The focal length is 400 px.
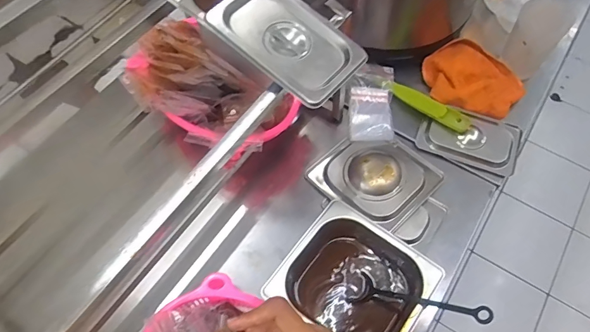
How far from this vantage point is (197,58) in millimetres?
642

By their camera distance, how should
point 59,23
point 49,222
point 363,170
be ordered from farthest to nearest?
point 59,23, point 49,222, point 363,170

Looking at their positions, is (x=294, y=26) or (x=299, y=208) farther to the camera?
(x=299, y=208)

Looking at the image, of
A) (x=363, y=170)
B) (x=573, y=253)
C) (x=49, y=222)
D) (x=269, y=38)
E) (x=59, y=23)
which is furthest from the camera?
(x=59, y=23)

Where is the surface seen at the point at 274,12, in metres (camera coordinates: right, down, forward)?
(-0.022, -0.184, 0.495)

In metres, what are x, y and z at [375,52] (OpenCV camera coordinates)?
(0.156, -0.214, 0.757)

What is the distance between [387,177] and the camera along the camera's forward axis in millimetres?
626

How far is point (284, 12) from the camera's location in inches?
19.64

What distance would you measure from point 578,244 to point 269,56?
1.48 m

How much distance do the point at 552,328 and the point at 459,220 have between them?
3.244ft

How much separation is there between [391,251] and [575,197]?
4.095 feet

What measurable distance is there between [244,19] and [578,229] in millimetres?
1461

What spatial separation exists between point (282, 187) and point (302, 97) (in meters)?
0.28

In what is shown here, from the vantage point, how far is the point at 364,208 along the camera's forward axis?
24.24 inches

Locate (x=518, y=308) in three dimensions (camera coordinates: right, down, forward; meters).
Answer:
(0.773, 0.491, 1.290)

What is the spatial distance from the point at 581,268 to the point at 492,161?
45.57 inches

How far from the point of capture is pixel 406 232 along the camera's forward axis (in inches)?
24.02

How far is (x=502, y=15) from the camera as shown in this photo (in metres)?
0.79

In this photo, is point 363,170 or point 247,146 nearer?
point 247,146

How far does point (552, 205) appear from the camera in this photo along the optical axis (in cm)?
139.0

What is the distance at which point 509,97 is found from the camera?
0.70 metres

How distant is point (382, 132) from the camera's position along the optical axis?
2.169 feet

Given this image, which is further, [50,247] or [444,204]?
[50,247]
